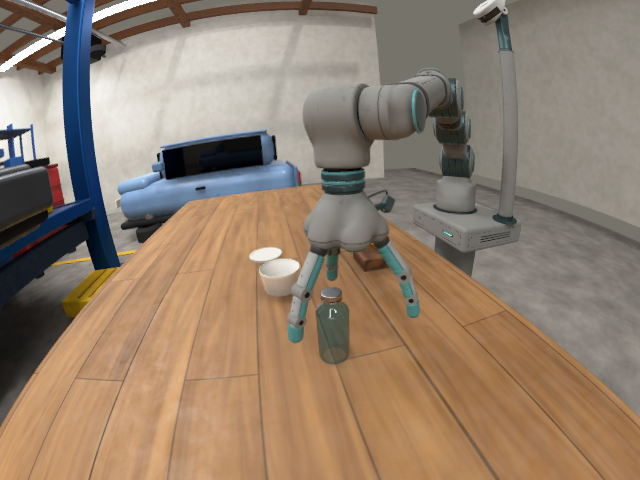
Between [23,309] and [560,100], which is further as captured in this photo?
[560,100]

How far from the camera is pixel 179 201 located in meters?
3.81

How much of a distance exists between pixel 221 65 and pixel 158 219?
4419 millimetres

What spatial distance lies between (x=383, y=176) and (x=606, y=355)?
23.043 feet

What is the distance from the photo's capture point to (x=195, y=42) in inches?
209.50

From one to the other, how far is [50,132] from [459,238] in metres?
9.76

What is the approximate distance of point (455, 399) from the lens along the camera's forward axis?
330 millimetres

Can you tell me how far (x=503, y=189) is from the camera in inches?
29.84

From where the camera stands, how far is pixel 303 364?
1.433 ft

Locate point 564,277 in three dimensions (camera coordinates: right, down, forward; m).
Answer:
(2.325, 0.357, 1.928)

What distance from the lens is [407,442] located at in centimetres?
28.0

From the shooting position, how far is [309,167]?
7073 millimetres

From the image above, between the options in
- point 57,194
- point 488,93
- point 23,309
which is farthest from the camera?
point 488,93

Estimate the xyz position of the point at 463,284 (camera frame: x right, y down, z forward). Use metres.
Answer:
(0.355, 0.110, 0.625)

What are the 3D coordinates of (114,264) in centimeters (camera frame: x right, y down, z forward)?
(-238.0, 28.4, 262.6)

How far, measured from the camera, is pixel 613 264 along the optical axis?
1.93 m

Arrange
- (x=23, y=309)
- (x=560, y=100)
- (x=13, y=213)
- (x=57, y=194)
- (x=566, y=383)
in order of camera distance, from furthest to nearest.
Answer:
(x=560, y=100), (x=57, y=194), (x=23, y=309), (x=13, y=213), (x=566, y=383)

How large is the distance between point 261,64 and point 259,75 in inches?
11.92

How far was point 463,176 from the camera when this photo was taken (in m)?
0.88

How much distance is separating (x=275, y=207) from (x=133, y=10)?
6.63 metres

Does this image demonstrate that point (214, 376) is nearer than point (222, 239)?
Yes

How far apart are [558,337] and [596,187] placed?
5238mm
